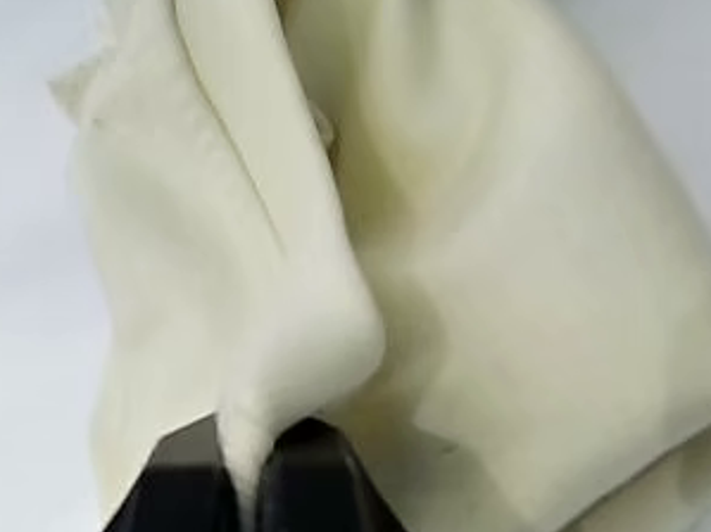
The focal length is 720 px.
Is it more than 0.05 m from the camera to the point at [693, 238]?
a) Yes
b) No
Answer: a
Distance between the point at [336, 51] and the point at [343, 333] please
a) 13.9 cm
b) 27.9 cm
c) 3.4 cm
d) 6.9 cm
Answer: d
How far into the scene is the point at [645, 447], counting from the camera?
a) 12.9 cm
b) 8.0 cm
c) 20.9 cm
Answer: b
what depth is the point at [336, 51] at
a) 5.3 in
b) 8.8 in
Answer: a
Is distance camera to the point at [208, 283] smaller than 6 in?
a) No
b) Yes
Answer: b
